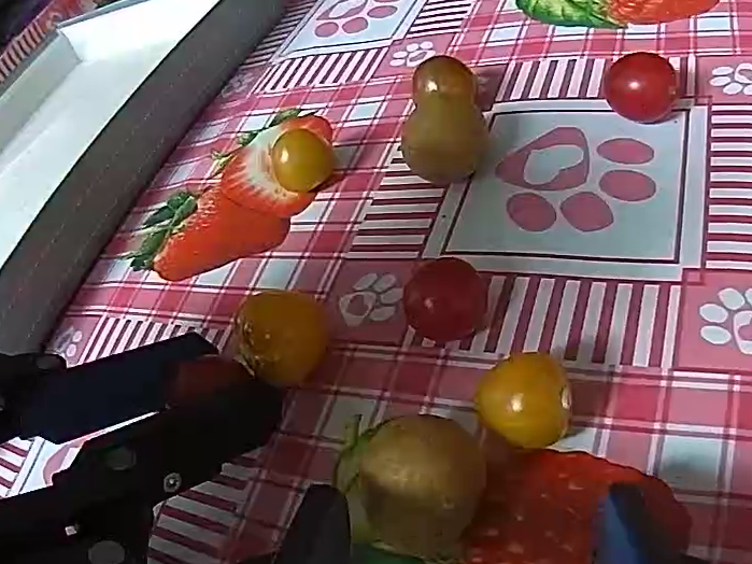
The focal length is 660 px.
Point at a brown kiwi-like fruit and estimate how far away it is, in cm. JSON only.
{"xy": [420, 484], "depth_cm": 12.1}
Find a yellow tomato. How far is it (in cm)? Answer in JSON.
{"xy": [522, 398], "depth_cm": 13.1}
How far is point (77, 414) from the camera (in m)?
0.15
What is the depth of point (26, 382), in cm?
14.0
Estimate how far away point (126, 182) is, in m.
0.25
